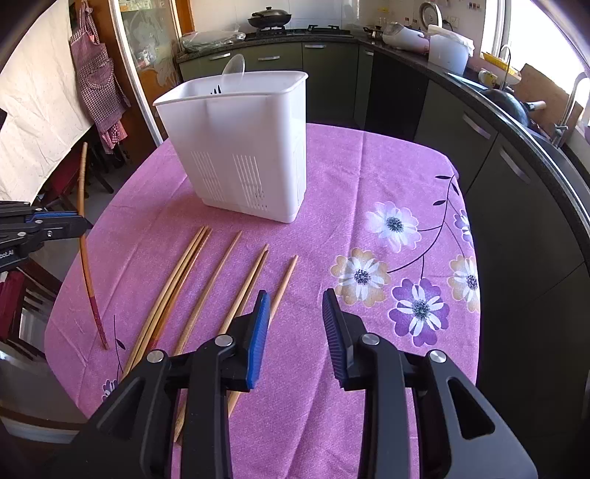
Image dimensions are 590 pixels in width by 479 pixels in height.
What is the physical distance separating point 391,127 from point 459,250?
108.2 centimetres

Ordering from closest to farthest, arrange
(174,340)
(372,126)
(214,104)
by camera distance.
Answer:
(214,104) < (174,340) < (372,126)

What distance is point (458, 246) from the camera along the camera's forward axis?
23.2 cm

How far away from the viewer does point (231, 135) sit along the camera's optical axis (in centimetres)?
17.1

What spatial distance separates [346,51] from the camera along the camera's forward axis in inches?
44.19

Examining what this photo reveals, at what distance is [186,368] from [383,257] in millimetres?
217

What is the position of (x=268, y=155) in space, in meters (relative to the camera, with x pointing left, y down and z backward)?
(0.021, -0.074, -0.181)

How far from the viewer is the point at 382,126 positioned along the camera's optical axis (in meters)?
1.155

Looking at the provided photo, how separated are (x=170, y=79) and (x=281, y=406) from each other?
5.698ft

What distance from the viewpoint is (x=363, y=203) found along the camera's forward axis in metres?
0.275

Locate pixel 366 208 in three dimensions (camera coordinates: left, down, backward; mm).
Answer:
(-92, -43, -270)

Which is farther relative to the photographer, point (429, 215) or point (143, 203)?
point (143, 203)

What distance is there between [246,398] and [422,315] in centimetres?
18.6

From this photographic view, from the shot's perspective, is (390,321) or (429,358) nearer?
(429,358)

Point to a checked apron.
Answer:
[98, 85]

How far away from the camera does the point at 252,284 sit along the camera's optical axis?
0.222 m

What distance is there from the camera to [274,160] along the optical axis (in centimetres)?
18.3

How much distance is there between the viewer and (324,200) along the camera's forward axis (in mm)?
282
